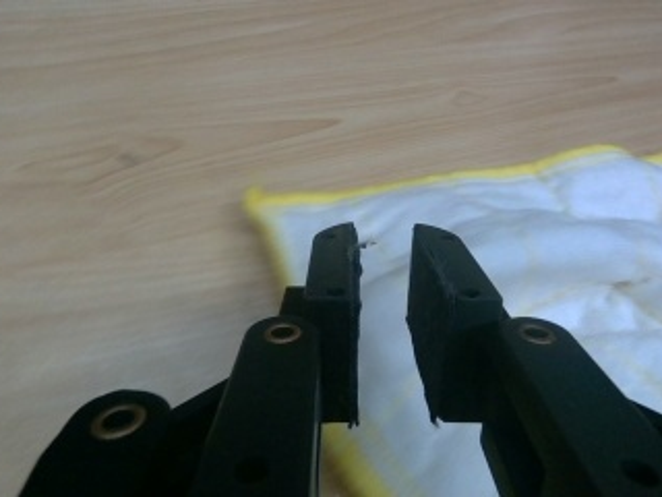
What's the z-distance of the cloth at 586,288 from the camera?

166 millimeters

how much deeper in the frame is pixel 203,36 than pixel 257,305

80 millimeters

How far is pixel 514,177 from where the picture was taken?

204 millimeters

